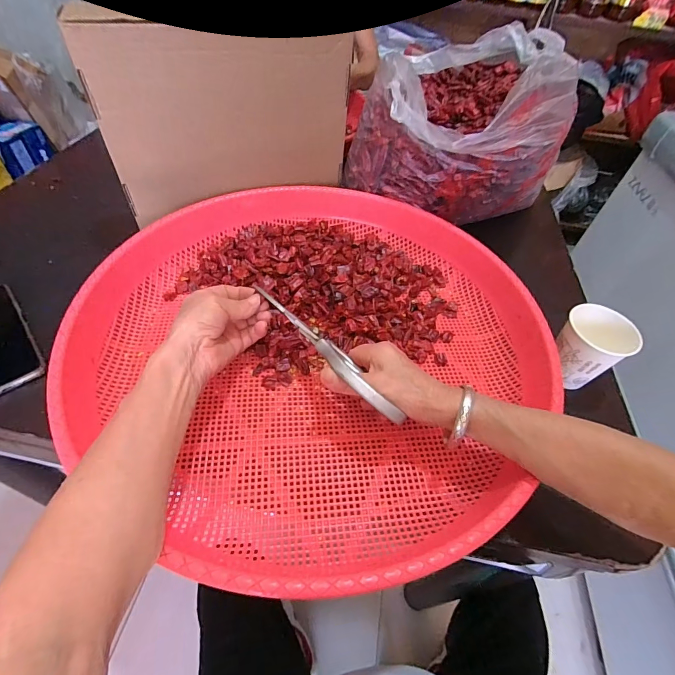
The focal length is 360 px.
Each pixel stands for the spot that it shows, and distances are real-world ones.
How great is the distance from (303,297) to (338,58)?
0.310 meters

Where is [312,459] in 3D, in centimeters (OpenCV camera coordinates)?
(-2.5, 12.1, 36.1)

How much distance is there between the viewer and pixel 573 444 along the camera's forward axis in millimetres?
275

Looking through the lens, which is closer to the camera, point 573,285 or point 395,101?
point 395,101

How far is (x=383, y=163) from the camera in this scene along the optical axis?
0.546m

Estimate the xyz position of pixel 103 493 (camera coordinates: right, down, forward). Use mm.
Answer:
(-149, 100, 232)

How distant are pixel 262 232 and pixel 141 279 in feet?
0.604

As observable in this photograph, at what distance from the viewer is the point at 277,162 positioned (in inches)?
21.79

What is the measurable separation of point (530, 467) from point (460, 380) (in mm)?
151

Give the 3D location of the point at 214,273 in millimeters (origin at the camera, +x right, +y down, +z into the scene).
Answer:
(-168, -88, 498)

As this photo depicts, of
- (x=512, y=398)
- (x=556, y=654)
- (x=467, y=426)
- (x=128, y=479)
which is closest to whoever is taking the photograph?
(x=128, y=479)

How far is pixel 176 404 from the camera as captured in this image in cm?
29.8

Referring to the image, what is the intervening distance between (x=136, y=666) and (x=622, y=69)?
249.2cm

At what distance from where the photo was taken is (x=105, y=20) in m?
0.367

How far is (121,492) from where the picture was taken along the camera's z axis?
0.237 meters

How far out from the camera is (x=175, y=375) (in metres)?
0.306

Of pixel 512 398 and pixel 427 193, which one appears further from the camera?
pixel 427 193

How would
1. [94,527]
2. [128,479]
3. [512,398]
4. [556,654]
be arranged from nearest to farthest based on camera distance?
[94,527] → [128,479] → [512,398] → [556,654]

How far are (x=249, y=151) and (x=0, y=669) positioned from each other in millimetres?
556

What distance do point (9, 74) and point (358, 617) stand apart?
190.9 centimetres

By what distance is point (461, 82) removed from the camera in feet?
2.140

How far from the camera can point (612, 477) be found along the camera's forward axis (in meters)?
0.261

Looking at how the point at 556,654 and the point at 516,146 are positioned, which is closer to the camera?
the point at 516,146
